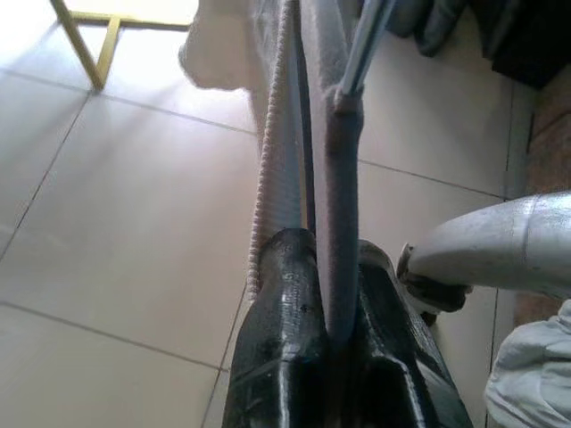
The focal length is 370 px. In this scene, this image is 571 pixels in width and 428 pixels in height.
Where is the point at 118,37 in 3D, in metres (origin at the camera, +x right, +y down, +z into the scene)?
(-0.481, -0.505, 1.010)

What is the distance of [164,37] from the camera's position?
1013 mm

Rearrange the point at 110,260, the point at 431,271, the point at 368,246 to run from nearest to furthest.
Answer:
the point at 368,246 → the point at 431,271 → the point at 110,260

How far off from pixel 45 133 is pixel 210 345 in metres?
0.686

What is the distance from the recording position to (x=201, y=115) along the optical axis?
0.935m

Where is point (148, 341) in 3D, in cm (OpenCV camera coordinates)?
(-30.3, 27.5, 77.9)

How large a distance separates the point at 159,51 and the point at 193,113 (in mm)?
232

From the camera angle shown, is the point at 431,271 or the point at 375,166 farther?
the point at 375,166

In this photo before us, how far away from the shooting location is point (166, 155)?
89.9cm

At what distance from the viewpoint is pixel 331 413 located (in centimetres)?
6.1

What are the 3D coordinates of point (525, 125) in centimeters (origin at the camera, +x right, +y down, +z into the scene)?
(63.3, -24.0, 95.1)

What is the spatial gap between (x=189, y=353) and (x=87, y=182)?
0.484m

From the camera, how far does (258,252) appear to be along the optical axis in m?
0.098

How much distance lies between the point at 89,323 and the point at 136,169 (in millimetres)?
371

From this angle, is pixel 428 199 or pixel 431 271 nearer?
pixel 431 271

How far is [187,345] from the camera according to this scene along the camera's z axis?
775 millimetres

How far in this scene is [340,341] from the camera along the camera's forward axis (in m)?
0.061

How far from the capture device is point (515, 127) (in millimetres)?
949

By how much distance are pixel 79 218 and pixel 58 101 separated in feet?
1.114

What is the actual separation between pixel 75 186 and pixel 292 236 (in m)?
0.952

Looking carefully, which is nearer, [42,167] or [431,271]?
[431,271]

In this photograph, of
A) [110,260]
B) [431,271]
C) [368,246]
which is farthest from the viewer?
[110,260]

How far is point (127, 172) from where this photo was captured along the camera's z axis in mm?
886
